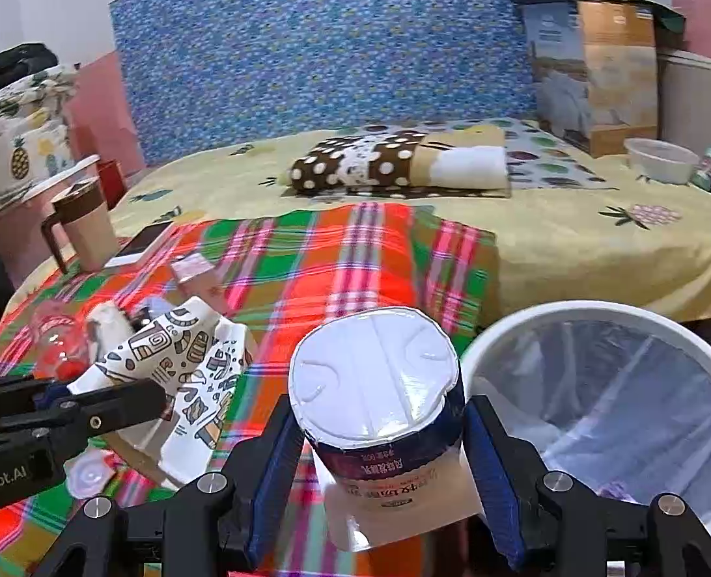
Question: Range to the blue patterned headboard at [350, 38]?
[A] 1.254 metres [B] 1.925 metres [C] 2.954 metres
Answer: [A] 1.254 metres

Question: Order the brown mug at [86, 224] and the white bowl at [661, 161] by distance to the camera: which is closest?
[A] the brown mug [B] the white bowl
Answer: [A] the brown mug

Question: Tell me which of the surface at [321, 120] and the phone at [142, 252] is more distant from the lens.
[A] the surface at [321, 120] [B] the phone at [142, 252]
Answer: [A] the surface at [321, 120]

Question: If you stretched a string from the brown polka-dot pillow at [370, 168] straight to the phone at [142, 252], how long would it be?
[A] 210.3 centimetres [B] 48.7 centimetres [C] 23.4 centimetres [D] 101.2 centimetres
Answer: [B] 48.7 centimetres

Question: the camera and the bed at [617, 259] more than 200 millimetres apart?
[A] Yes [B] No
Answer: [A] Yes

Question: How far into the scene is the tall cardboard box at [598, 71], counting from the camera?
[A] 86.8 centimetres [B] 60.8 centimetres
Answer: [A] 86.8 centimetres

